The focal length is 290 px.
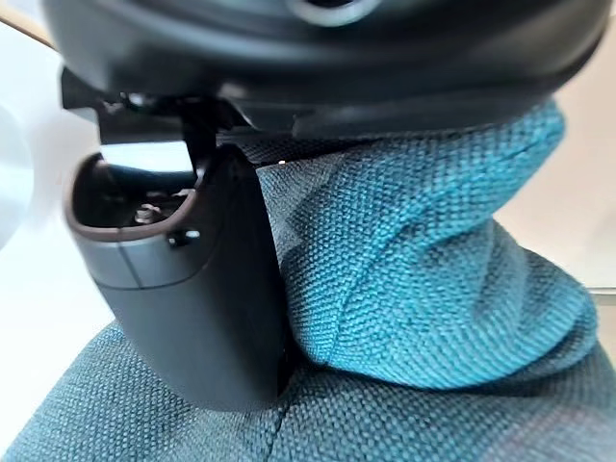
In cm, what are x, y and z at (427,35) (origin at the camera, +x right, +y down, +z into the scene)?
(1.6, -2.8, 4.1)

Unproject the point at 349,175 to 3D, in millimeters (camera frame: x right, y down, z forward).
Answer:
(8, -13, 62)

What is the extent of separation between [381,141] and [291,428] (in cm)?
6.7

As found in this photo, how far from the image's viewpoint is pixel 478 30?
0.040 metres

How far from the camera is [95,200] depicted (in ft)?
0.177

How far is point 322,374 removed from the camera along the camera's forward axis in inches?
2.77

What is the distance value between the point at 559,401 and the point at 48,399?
0.134 meters

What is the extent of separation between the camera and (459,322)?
0.061m

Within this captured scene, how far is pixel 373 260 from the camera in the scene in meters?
0.058

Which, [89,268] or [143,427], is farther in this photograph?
[143,427]

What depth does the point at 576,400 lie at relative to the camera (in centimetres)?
6.6

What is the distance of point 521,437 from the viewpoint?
0.061m

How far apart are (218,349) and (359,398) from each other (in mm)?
33

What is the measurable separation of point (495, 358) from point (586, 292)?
33mm

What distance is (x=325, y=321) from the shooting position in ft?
0.207

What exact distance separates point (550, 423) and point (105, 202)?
104mm

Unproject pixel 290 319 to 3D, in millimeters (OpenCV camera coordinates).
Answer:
(-6, 20, 69)

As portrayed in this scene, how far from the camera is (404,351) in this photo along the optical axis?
0.206ft

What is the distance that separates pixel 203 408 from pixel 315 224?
51mm
